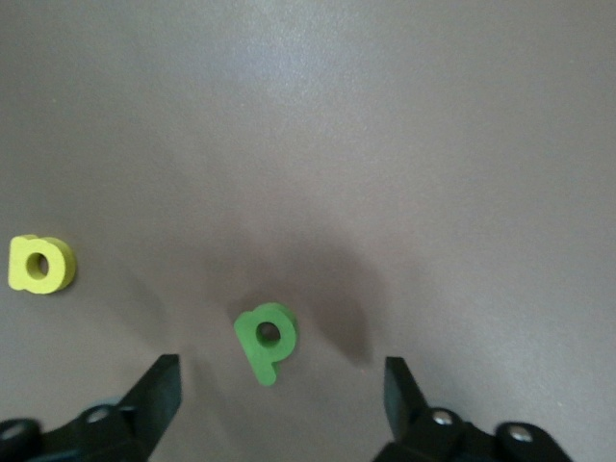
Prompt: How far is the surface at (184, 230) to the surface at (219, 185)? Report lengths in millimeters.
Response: 25 mm.

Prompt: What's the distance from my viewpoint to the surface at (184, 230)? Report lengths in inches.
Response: 6.4 in.

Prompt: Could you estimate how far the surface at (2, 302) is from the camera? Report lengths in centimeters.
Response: 17.0 cm.

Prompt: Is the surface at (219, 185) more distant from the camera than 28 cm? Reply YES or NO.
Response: NO.

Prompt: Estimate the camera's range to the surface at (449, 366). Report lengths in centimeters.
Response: 16.4 cm.

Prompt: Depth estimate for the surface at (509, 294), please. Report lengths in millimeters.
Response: 160 mm.

